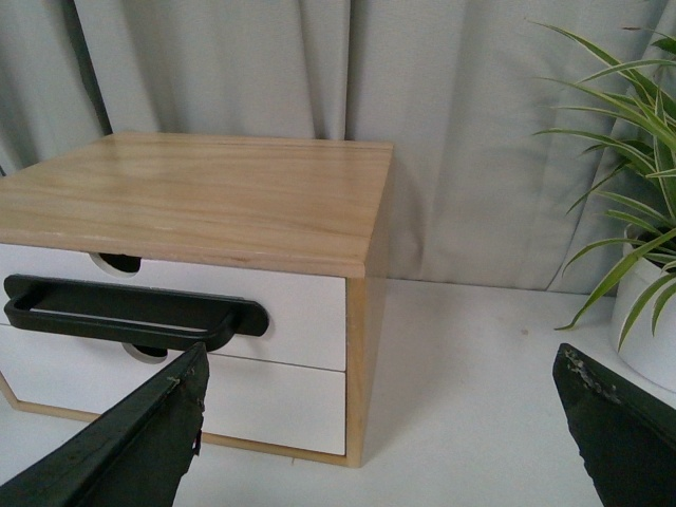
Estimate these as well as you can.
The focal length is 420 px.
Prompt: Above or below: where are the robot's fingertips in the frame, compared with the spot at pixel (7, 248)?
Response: below

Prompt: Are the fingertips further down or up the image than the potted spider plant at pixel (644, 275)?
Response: down

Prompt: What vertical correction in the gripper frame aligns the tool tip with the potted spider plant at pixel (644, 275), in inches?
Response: down by 5.9

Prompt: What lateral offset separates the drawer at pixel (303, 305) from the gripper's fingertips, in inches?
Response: left by 1.2

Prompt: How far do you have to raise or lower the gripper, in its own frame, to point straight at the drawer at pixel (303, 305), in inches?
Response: down by 3.7

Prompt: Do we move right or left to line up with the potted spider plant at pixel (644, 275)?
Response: right

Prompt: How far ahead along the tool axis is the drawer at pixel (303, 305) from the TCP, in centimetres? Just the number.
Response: 14.6

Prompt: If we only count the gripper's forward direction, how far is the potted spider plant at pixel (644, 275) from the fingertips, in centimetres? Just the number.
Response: 27.3

